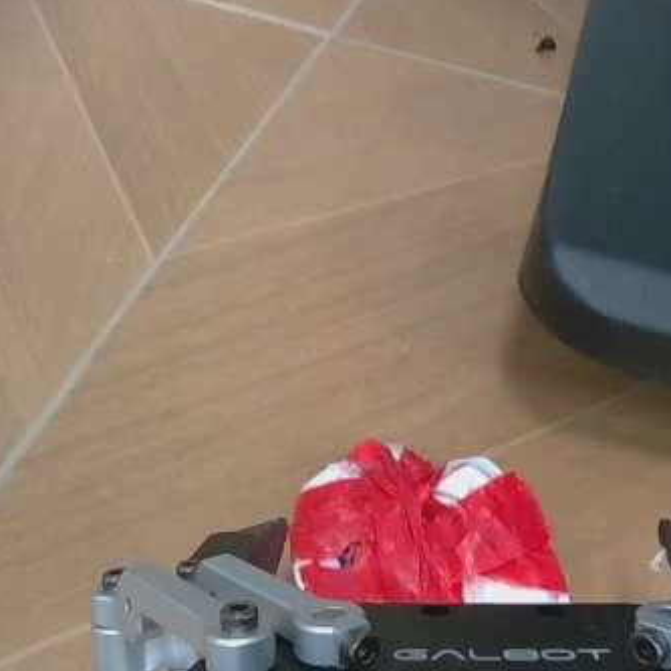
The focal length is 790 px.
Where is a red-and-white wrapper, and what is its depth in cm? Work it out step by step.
Location: (393, 528)
Opposite edges: (295, 520), (547, 525)
Apparent size = √((547 - 295)² + (525 - 520)²) = 252 px
Physical size ≈ 7.4 cm
Depth = focal length × physical size / apparent size = 790 × 7.4 / 252 = 23.2 cm
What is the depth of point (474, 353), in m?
0.317
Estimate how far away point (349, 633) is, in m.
0.121
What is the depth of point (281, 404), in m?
0.291
